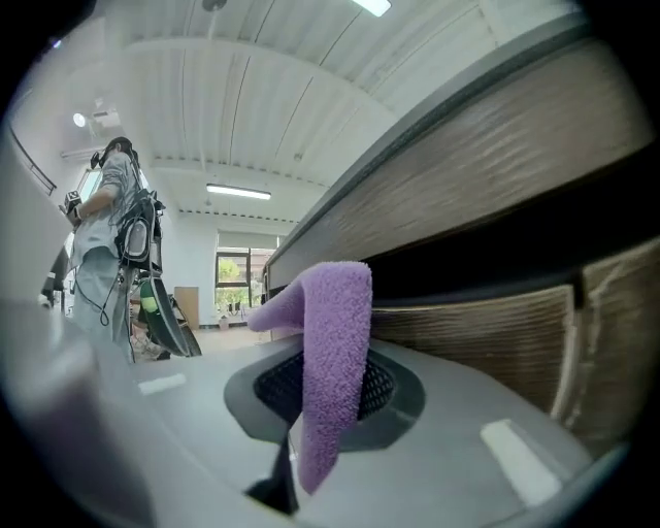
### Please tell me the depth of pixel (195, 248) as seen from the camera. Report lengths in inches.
130.1 inches, roughly.

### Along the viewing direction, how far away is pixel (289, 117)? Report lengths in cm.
Close to 163.5 centimetres.

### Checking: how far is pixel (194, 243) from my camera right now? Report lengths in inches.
130.2 inches.

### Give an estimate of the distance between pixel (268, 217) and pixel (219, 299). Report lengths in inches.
It's about 103.7 inches.

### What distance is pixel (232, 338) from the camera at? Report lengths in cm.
That's 224.8 centimetres.

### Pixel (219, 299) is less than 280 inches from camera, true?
Yes

